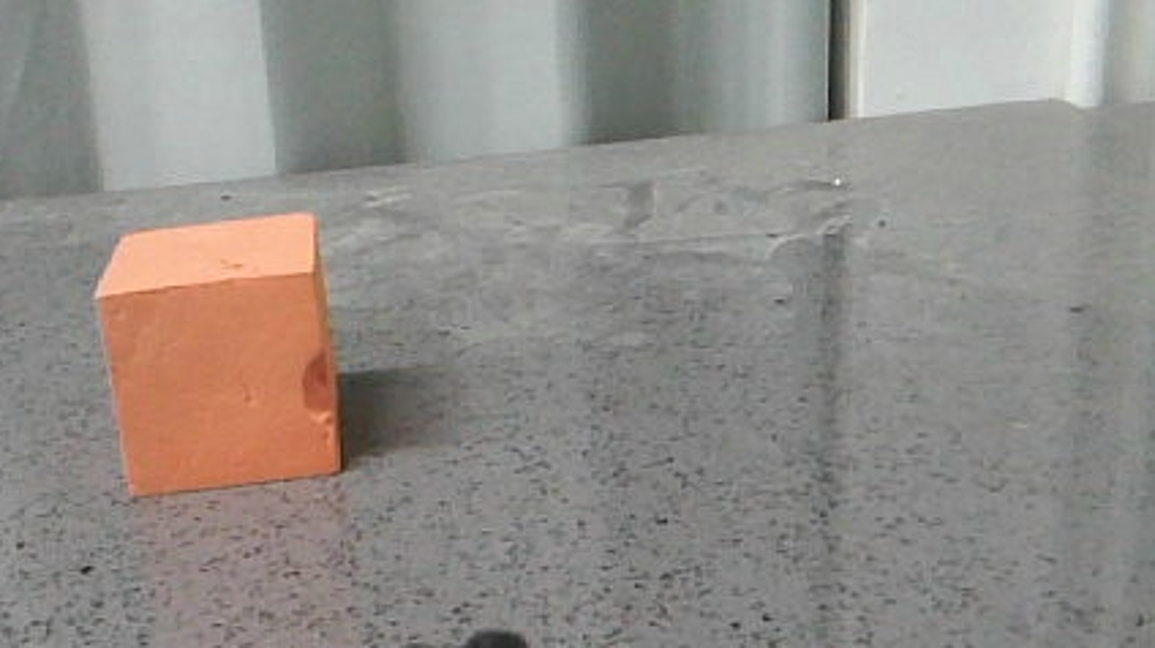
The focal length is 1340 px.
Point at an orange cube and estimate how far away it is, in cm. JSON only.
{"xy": [216, 311], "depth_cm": 36.3}
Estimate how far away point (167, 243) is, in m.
0.40
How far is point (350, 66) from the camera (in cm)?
71.5
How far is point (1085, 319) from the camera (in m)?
0.44
